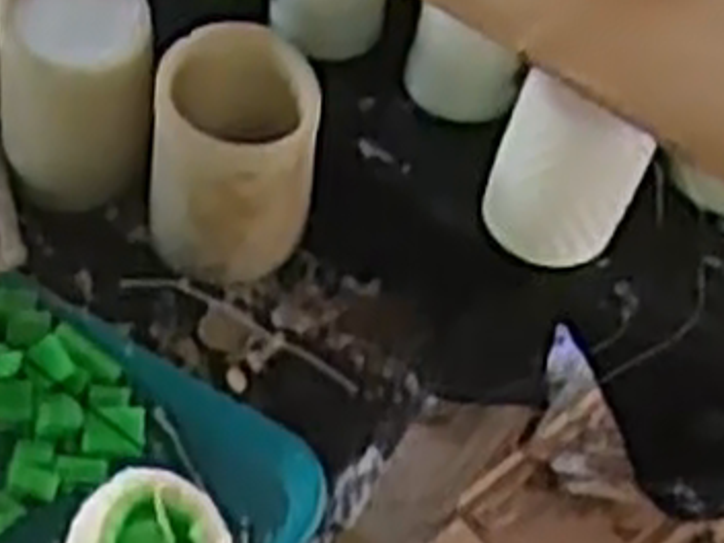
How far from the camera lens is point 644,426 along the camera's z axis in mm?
871

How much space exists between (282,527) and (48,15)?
0.281 meters

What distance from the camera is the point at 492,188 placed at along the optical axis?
0.848 metres

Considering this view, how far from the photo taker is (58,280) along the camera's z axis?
2.825 feet

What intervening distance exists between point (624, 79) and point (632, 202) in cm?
12.3

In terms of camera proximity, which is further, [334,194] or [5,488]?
[334,194]

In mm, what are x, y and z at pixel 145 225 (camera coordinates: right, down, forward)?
(-119, -26, 895)

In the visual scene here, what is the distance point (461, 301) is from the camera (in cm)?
88.3

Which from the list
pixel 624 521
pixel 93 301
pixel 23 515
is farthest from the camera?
pixel 624 521

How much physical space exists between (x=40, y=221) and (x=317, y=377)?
0.179 meters

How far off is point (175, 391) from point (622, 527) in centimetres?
44.2

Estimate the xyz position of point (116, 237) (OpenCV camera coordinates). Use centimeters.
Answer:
(-13.5, -1.9, 89.8)

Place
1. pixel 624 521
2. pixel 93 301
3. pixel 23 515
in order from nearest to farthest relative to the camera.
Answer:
pixel 23 515
pixel 93 301
pixel 624 521

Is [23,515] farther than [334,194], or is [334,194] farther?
[334,194]

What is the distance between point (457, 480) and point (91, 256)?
408mm

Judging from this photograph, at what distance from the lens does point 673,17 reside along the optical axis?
0.756 metres

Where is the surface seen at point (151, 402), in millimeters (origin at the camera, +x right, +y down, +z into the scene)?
(-106, 66, 824)

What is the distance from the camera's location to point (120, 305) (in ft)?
2.825

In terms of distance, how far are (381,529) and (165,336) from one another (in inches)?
15.00

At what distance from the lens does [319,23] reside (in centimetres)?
90.3

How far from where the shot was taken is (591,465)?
3.837 ft

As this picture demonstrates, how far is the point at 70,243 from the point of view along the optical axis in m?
0.890
